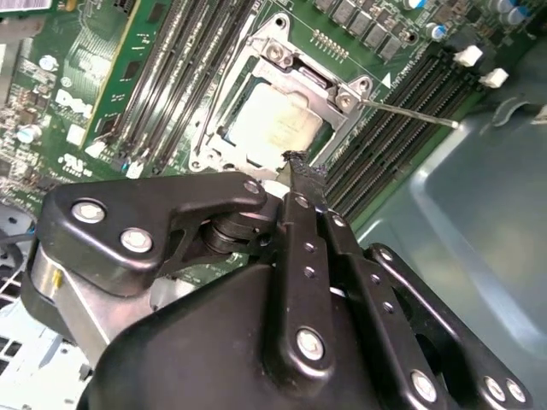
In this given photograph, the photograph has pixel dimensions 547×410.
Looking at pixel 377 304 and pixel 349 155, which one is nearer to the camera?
pixel 377 304

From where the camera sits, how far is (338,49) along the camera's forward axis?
0.580ft

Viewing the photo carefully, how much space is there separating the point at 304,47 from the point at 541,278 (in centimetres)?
14.8

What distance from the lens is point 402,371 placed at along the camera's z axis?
2.56 inches

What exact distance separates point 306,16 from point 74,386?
0.791ft

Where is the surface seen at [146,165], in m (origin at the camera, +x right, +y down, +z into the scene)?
(-0.073, -0.022, 0.198)

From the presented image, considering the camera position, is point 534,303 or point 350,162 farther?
point 350,162

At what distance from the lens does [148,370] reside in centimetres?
5.2

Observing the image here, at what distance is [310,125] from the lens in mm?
191

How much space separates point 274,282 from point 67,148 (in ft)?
0.597

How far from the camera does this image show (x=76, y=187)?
7.6 cm

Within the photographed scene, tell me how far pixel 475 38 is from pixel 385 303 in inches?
6.23

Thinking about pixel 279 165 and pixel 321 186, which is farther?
pixel 279 165

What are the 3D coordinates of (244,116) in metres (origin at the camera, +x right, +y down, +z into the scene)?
(-0.015, -0.048, 0.188)

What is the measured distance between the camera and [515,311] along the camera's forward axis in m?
0.129

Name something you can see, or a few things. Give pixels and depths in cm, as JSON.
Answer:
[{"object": "cpu cover", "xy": [301, 75], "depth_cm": 17.8}, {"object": "thin silver locking lever", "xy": [410, 113], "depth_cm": 19.0}]

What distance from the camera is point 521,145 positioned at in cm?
16.2

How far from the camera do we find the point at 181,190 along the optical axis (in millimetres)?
95
